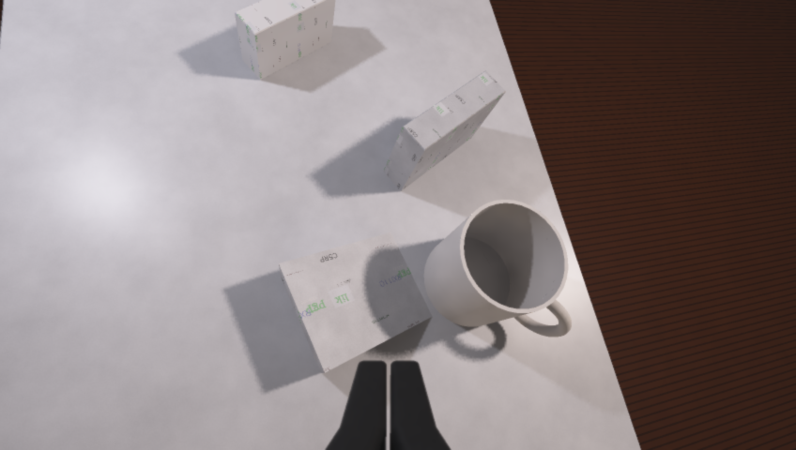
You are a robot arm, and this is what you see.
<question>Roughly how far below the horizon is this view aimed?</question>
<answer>about 67°</answer>
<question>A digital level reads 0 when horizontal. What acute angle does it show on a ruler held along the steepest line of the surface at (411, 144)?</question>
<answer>about 89°</answer>
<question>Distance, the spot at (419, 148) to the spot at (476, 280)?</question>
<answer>about 14.4cm</answer>
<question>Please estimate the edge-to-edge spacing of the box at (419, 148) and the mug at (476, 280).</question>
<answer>about 6.6cm</answer>
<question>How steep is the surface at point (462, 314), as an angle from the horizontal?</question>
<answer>about 90°</answer>
